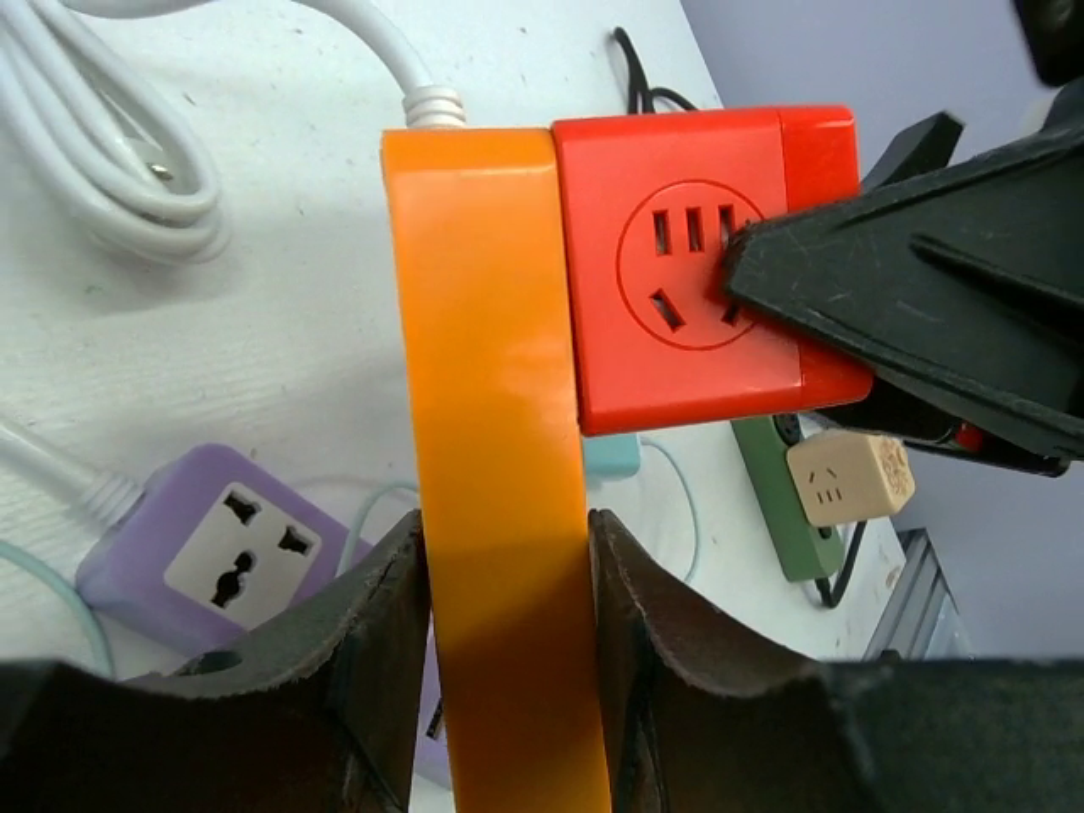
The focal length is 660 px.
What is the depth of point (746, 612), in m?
0.42
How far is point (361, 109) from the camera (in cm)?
30.6
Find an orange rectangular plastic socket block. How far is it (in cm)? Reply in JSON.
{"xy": [656, 187], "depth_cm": 11.8}
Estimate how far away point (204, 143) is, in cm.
24.5
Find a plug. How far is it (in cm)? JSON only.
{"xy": [852, 475], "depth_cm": 41.8}
